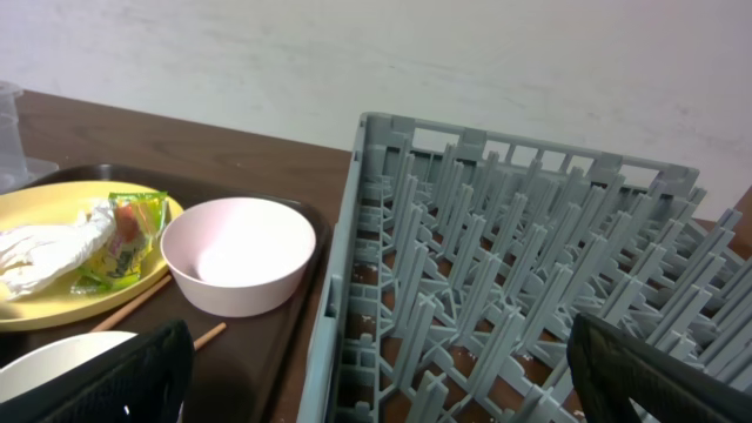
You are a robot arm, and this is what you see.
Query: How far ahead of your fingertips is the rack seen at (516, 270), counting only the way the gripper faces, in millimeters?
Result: 220 millimeters.
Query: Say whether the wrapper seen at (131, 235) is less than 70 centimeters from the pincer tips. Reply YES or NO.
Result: YES
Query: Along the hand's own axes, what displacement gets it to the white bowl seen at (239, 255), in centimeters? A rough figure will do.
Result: Shift 12 centimeters left, 11 centimeters down and 23 centimeters forward.
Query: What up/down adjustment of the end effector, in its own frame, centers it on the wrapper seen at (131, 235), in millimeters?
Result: The up/down move of the end effector in its own frame that lines it up with the wrapper seen at (131, 235) is 90 millimeters down.
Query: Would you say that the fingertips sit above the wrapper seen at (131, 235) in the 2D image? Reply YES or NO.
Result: NO.
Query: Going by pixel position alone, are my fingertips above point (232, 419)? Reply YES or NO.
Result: YES.
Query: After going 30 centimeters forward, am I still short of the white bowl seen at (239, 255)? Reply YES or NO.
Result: NO
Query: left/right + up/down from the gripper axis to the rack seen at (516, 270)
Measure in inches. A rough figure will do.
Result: To line the gripper up with the rack seen at (516, 270) in its own frame, it should move 5 inches right and 5 inches down.
